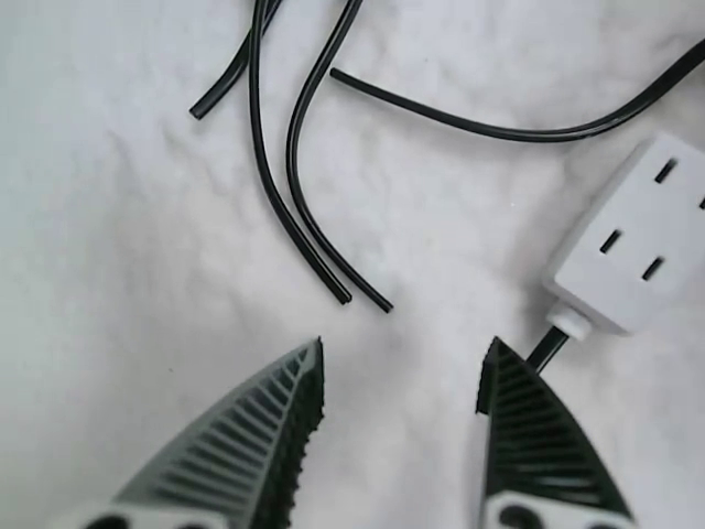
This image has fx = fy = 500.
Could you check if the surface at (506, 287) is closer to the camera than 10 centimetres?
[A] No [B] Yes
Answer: A
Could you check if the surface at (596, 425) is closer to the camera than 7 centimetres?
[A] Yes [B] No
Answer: B
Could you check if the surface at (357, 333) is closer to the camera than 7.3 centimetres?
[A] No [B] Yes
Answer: A
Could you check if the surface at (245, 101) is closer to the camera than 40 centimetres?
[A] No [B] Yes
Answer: B
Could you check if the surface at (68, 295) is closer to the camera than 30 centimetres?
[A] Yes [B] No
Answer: A
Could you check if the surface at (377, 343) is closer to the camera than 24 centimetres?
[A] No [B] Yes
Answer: B
